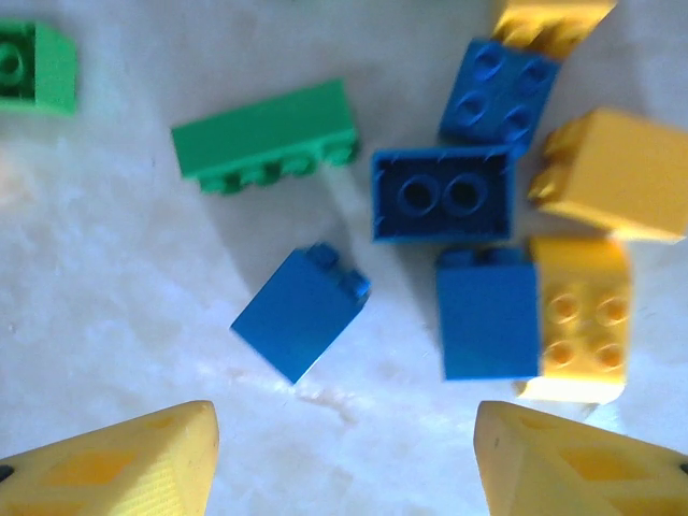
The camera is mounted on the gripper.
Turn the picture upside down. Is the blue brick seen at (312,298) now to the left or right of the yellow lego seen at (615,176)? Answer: right
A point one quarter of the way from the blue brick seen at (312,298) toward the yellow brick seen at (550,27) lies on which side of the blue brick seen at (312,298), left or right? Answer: right
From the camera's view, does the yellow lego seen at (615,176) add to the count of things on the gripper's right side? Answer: yes
